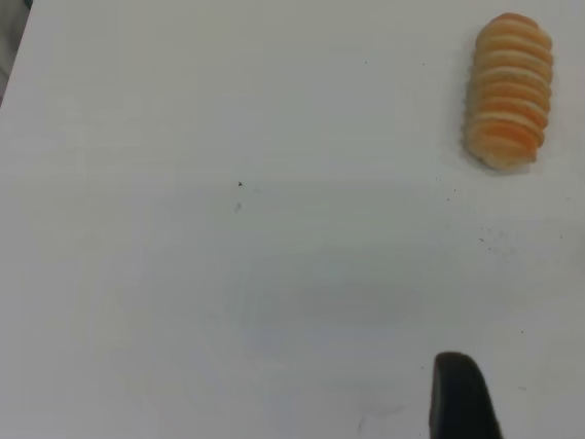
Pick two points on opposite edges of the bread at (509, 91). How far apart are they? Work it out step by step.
Actual size: about 6.4 cm
Opposite edges: (469, 88), (550, 95)
Size in pixels = sqrt((550 - 469)^2 + (95 - 88)^2) = 81 px
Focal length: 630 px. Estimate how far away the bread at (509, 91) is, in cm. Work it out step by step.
Depth = focal length * actual size / size in pixels = 630 * 6.4 / 81 = 49.8 cm
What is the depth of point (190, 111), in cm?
54.4
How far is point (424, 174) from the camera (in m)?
0.51
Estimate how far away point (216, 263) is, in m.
0.48
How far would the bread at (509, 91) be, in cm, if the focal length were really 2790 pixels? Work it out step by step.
Depth = focal length * actual size / size in pixels = 2790 * 6.4 / 81 = 220.4 cm
